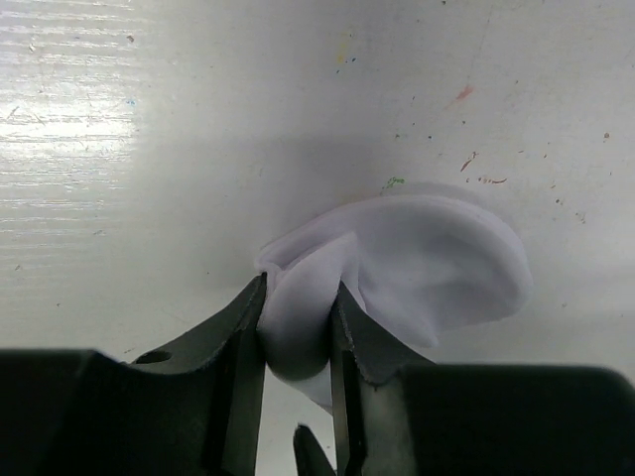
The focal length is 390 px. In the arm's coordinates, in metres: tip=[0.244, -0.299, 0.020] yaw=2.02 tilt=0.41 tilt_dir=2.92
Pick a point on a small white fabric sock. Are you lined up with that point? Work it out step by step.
Small white fabric sock: at (427, 263)
Where the gripper would land: (300, 286)
Error right in the image ≈ 0.059 m
Error up in the image ≈ -0.005 m (as if seen from straight overhead; perspective puts the point's pixel above the landing spot)
Image right, in the arm's axes = (cos(yaw), sin(yaw)) = (cos(2.02), sin(2.02)) = (-0.434, 0.901)
Image up, in the arm's axes = (-sin(yaw), cos(yaw)) = (-0.901, -0.434)
Move = error right × image right + error up × image up = 0.059 × (-0.434, 0.901) + (-0.005) × (-0.901, -0.434) = (-0.021, 0.055) m
Target = tip + move = (0.244, -0.299) + (-0.021, 0.055) = (0.223, -0.244) m
Length of the move = √((-0.021)² + 0.055²) = 0.059 m
Lined up (within 0.02 m)? 0.059 ≥ 0.02, so no
